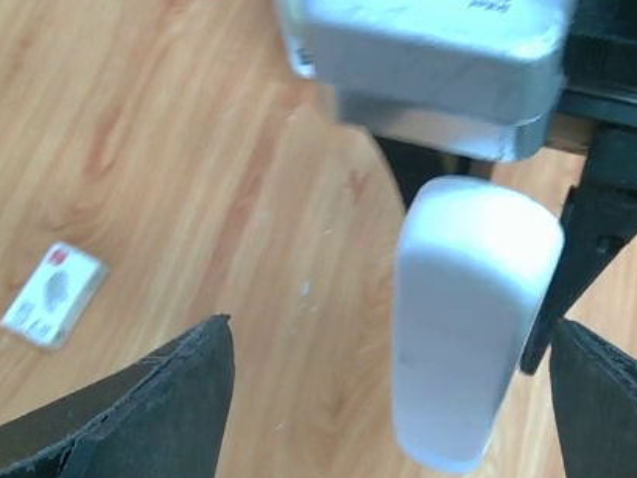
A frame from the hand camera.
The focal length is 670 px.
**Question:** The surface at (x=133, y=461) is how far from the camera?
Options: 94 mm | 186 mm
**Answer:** 94 mm

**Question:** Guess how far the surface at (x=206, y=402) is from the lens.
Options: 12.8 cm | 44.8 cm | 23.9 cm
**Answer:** 12.8 cm

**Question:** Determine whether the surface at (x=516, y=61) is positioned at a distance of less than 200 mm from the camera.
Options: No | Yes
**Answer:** Yes

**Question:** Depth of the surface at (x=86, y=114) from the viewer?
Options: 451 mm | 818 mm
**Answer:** 451 mm

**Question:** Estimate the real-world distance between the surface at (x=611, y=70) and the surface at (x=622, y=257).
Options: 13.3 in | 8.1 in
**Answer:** 13.3 in

